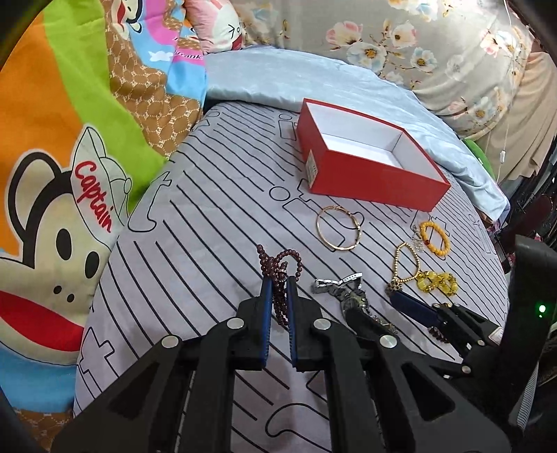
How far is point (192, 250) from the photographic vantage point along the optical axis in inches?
7.25

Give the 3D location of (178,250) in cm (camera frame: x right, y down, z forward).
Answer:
(-9.2, 2.2, 18.1)

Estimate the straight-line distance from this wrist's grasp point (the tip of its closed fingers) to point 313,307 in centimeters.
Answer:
4.3

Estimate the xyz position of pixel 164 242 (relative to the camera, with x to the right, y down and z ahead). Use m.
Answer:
(-0.108, 0.015, 0.182)

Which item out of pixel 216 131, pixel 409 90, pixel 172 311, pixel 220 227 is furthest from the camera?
pixel 409 90

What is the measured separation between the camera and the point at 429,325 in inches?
5.37

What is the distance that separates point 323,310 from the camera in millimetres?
177

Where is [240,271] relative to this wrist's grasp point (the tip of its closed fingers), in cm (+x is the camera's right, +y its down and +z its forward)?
(-3.3, 0.5, 5.3)

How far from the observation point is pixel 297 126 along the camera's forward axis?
1.167 ft

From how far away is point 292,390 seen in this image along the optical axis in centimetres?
12.9

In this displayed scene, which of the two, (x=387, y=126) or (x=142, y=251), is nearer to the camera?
(x=142, y=251)

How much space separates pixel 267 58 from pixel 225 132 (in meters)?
0.620

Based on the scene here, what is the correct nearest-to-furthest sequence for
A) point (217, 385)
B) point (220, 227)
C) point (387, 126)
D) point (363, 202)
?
point (217, 385) → point (220, 227) → point (363, 202) → point (387, 126)

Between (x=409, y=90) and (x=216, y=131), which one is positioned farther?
(x=409, y=90)

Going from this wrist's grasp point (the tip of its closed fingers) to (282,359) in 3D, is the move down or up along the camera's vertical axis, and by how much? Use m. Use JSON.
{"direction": "down", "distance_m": 0.070}

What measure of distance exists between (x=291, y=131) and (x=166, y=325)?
0.349 metres

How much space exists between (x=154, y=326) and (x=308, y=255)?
0.510 ft

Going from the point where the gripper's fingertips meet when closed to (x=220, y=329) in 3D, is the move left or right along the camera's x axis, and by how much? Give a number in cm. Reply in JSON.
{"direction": "left", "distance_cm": 2.2}

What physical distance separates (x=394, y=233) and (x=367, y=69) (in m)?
1.126

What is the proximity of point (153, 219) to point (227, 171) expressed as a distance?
0.358ft

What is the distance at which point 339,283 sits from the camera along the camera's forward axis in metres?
0.190

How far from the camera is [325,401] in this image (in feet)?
0.410

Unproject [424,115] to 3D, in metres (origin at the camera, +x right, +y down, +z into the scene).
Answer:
(0.734, -0.559, 0.785)

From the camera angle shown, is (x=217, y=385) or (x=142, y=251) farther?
(x=142, y=251)

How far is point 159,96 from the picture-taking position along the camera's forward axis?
11.85 inches

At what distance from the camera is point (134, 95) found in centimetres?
24.3

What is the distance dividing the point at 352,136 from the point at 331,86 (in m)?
0.294
